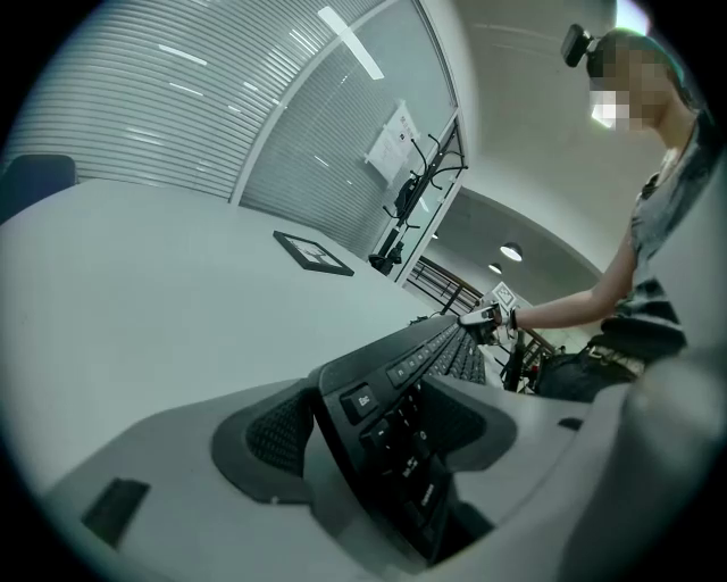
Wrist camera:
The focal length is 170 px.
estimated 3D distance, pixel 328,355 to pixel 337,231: 1.01 m.
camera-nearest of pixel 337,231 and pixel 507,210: Pixel 337,231.
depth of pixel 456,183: 1.87 m.
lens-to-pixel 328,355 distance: 0.17 m.
